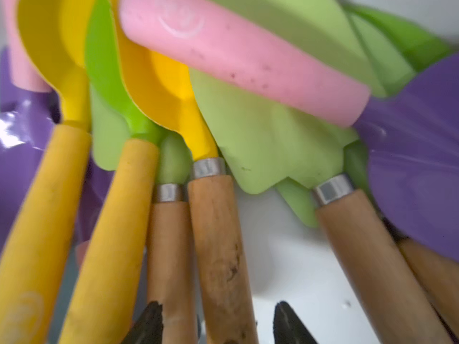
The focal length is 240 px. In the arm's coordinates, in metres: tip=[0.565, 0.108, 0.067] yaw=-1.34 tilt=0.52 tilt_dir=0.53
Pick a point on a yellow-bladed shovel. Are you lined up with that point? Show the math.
Yellow-bladed shovel: pixel (218, 242)
Spot straight below the gripper: (223, 312)
Error right in the image ≈ -0.002 m
Error up in the image ≈ 0.025 m
Image right, in the arm's axes = (cos(yaw), sin(yaw)) = (cos(-1.34), sin(-1.34)) = (0.229, -0.973)
Image up, in the arm's axes = (-sin(yaw), cos(yaw)) = (0.973, 0.229)
Move = error right · image right + error up · image up = -0.002 · (0.229, -0.973) + 0.025 · (0.973, 0.229) = (0.024, 0.008) m
Target = tip + move = (0.565, 0.108) + (0.024, 0.008) = (0.589, 0.116) m
Distance to move = √(0.024² + 0.008²) = 0.025 m
Lined up (within 0.02 m)? 0.025 ≥ 0.02, so no
